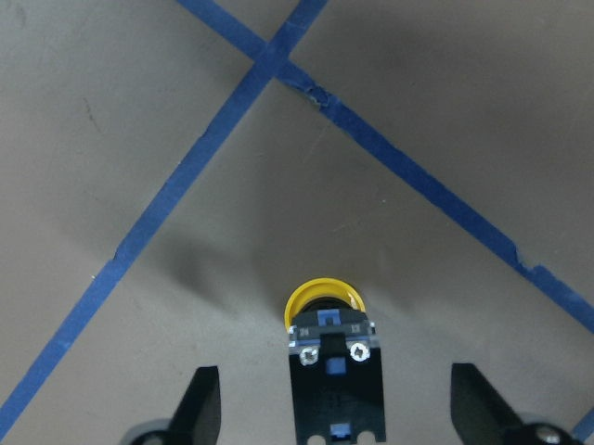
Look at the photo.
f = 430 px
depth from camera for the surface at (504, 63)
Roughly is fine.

roughly 20 centimeters

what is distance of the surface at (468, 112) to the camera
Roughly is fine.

roughly 20 centimeters

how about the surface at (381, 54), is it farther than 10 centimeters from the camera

yes

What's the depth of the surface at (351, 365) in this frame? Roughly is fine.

roughly 14 centimeters

